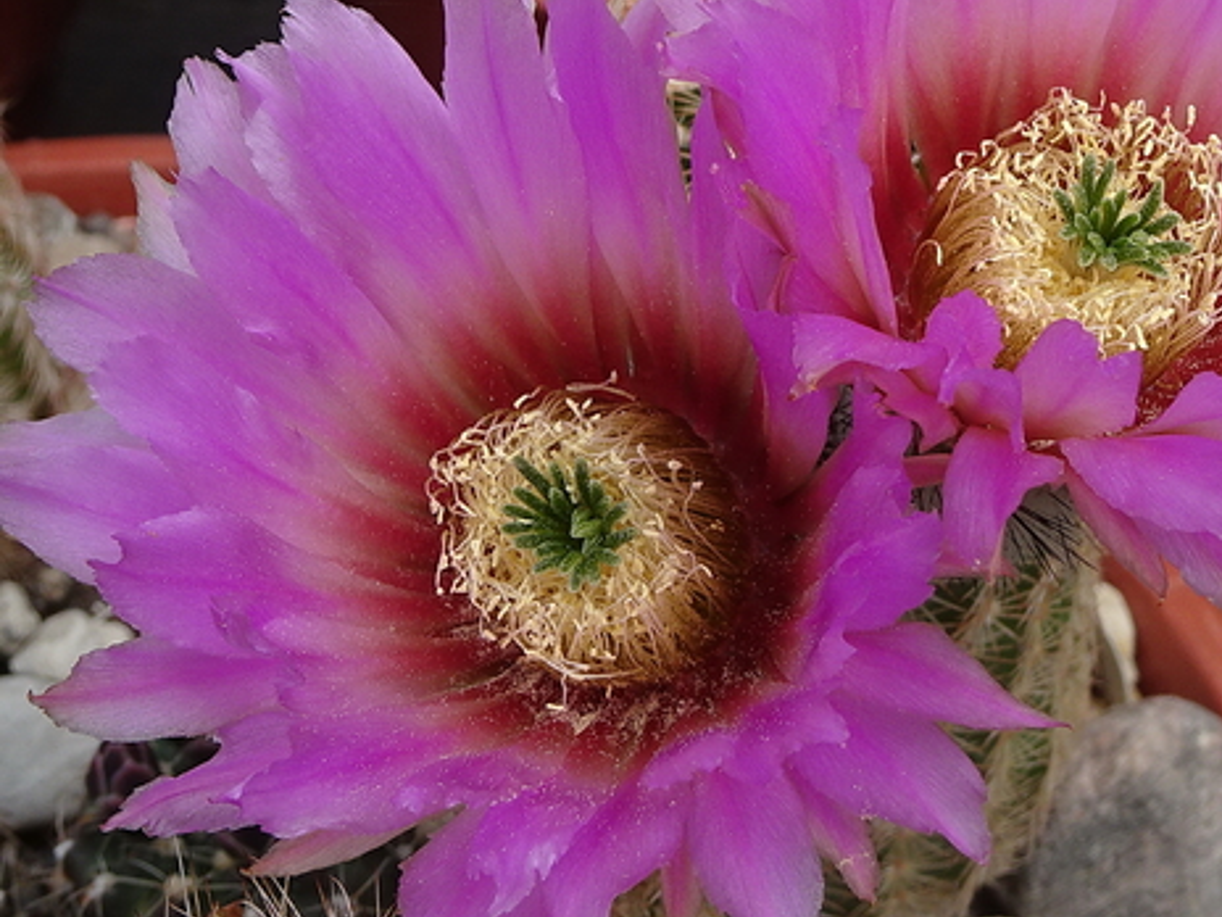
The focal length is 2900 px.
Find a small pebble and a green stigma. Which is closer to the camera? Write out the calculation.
Small pebble: at (1165, 865), depth: about 29.5 cm
Green stigma: at (1117, 222), depth: about 21.8 cm
Comparison: 21.8 < 29.5
Closer: green stigma
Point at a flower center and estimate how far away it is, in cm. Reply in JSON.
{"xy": [1089, 230], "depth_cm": 21.8}
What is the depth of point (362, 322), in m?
0.21
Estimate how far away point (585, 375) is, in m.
0.23
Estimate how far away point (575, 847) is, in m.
0.20
